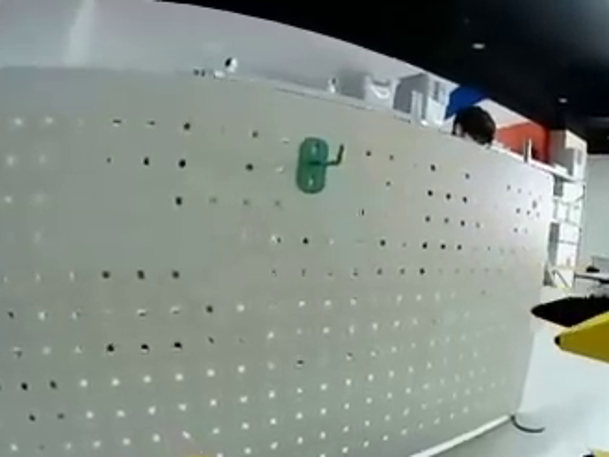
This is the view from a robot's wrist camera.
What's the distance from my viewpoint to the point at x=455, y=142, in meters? Roughly 0.379 m from the viewpoint.
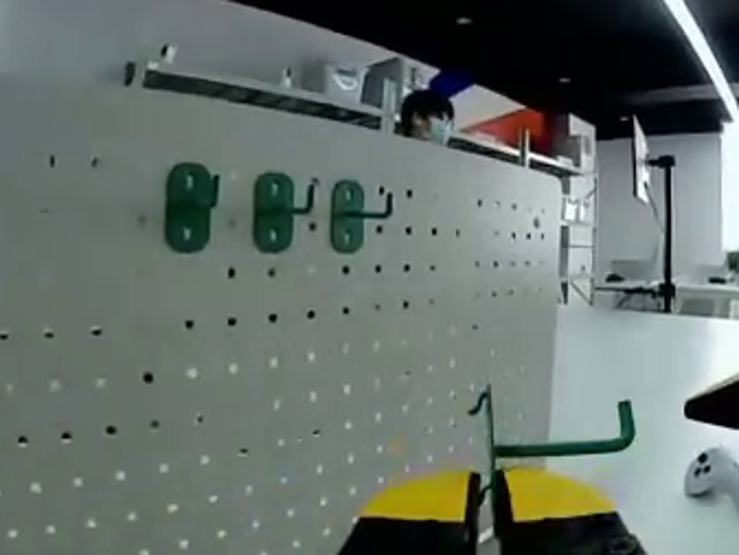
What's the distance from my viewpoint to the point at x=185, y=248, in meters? Roughly 0.227 m from the viewpoint.
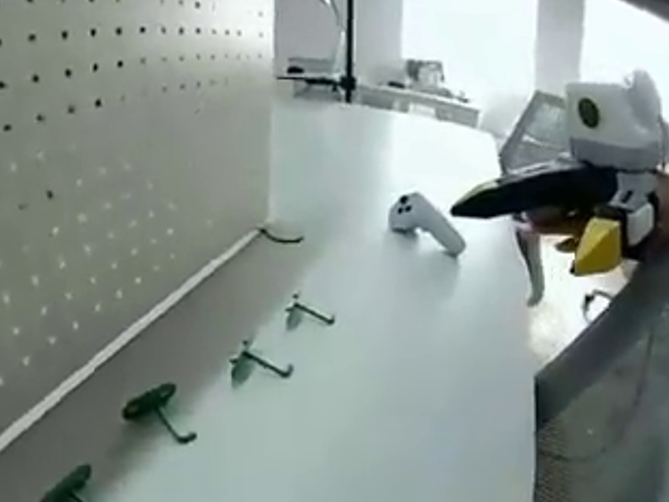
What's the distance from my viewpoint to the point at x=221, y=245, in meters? Roughly 0.495 m from the viewpoint.
